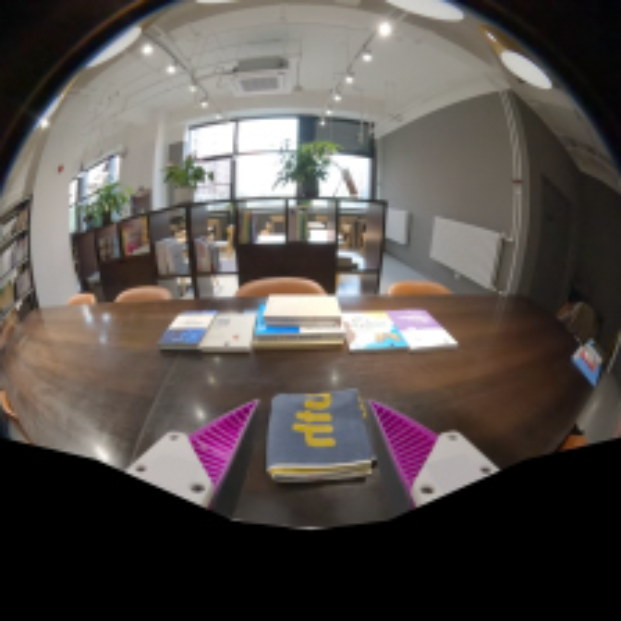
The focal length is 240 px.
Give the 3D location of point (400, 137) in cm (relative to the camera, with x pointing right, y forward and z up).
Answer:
(191.2, 391.9, 368.1)

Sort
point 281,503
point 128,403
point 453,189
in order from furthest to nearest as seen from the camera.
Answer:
point 453,189
point 128,403
point 281,503

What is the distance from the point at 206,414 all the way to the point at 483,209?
10.986 feet

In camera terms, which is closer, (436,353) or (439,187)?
(436,353)

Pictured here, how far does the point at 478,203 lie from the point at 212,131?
20.087ft

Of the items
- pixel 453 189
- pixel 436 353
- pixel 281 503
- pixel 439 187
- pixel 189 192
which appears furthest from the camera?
pixel 439 187

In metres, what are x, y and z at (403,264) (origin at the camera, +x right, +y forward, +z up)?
(1.930, 4.765, 0.940)

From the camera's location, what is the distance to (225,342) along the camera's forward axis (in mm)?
677

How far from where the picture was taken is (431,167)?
3201mm

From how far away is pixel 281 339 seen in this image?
68.2 centimetres

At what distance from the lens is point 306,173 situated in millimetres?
1603

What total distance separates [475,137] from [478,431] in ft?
11.443

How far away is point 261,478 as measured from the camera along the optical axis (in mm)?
331

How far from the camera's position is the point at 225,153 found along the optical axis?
4904 mm

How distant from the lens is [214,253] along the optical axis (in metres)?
1.790

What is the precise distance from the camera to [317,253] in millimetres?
1718

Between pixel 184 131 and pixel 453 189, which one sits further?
pixel 184 131

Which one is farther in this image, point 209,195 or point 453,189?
point 209,195

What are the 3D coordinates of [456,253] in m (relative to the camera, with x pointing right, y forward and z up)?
(2.019, 2.881, 0.781)

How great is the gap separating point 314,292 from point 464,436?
0.856 m

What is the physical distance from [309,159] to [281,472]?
5.970 feet

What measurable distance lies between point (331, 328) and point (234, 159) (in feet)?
19.978

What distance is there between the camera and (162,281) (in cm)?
183.0
